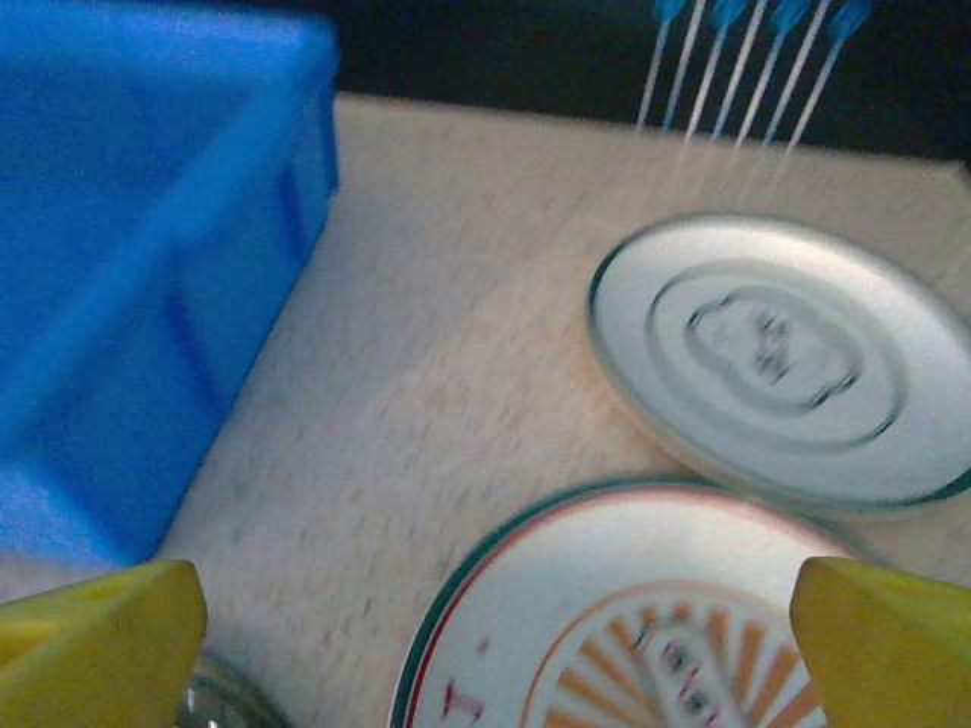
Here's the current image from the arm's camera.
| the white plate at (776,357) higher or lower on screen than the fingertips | higher |
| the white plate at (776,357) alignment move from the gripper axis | 13.7 centimetres to the right / 4.8 centimetres down |
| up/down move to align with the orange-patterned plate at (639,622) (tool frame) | 9.1 centimetres down |
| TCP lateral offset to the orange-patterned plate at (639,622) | 4.9 centimetres to the right |
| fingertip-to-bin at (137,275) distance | 12.7 centimetres |
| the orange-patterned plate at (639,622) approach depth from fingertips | 7.2 centimetres |
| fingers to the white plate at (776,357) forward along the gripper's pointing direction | 19.1 centimetres |
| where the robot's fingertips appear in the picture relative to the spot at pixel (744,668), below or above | above |
